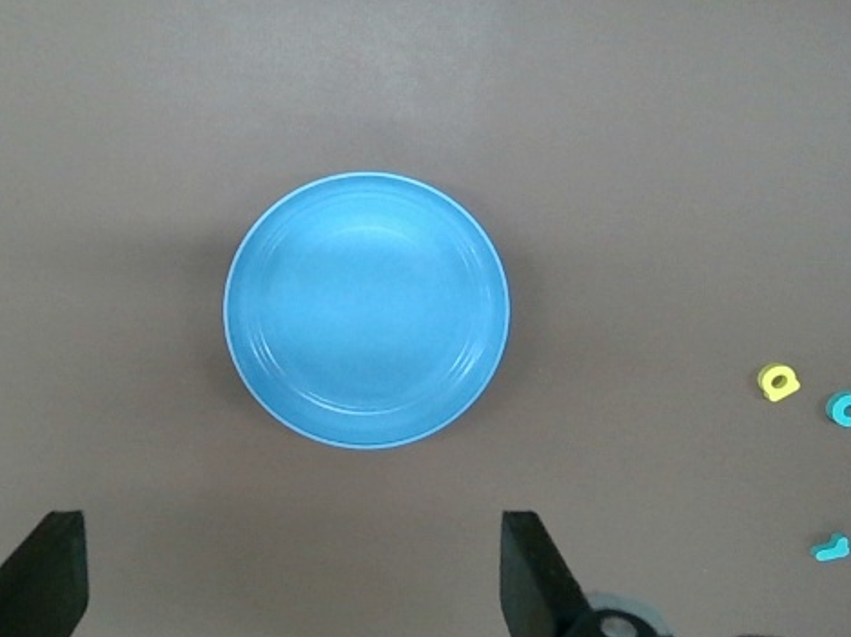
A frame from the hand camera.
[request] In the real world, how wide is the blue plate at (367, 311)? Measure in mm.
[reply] Close to 197 mm.
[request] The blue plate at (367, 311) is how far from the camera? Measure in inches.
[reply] That's 20.1 in.
